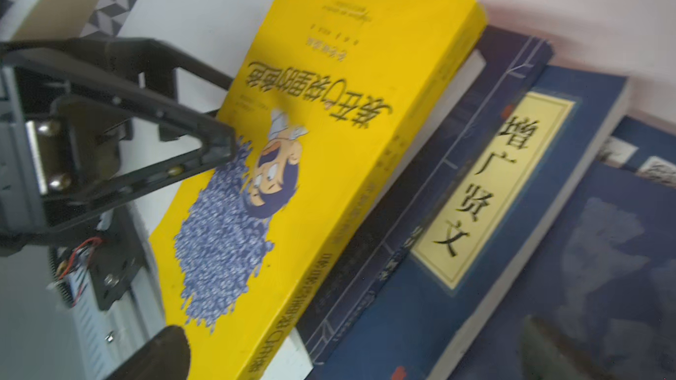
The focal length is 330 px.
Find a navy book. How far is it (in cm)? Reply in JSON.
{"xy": [516, 53], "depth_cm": 15.5}
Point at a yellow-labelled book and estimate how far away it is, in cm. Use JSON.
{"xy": [358, 51], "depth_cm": 16.6}
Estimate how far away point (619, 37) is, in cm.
16.5
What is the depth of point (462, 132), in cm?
15.9
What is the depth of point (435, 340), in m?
0.141
